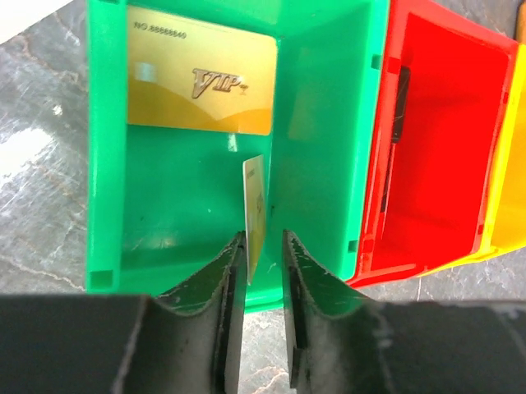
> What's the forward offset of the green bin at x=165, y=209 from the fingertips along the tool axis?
~3.4 cm.
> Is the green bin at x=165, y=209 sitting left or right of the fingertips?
Left.
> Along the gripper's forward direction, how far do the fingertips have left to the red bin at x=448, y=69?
~12.9 cm.
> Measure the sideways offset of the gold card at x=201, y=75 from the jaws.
Left by 3.4 cm.
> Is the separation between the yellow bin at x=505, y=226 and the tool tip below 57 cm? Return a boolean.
True
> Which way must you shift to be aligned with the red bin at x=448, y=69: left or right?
Right.
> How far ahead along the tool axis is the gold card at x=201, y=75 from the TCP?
~8.2 cm.
